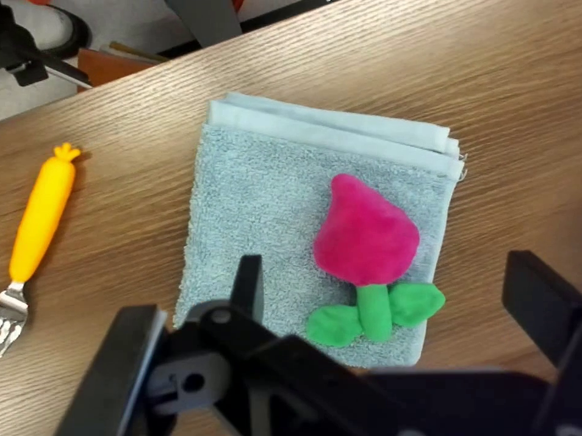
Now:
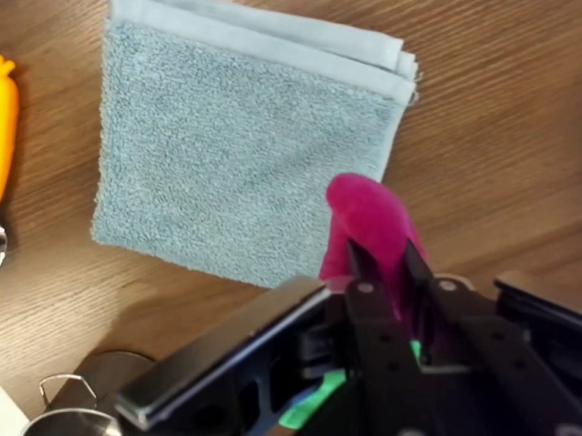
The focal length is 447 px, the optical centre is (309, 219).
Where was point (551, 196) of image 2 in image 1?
hidden
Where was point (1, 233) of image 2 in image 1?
[23, 308]
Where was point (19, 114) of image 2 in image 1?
[70, 195]
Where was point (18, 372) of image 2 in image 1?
out of view
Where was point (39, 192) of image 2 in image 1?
[71, 270]
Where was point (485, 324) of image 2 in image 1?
on the gripper
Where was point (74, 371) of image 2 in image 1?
out of view
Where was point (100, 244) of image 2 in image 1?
hidden
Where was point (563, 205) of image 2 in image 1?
hidden
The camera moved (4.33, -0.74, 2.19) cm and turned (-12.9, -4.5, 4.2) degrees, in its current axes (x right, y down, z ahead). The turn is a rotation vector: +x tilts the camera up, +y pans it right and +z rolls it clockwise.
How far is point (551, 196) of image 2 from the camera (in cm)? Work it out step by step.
Match in image 1: hidden, so can't triangulate
Depth ≈ 30.1 cm
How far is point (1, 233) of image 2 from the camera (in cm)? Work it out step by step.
Match in image 1: (23, 308)
Lens distortion: small
Corrected for the turn = (23, 308) rotated by (12.9, 4.5, -4.2) degrees = (79, 223)
Parallax in x = 79 − 1 = 78 px
Pixels from centre = 79 − 309 = -230 px
Depth = (focal length × move right − pixels from centre × move ahead) ÷ parallax = (447 × 4.33 − (-230) × 2.19) ÷ 78 = (1935.51 − (-503.7)) ÷ 78 = 2439.21 ÷ 78 = 31.3 cm
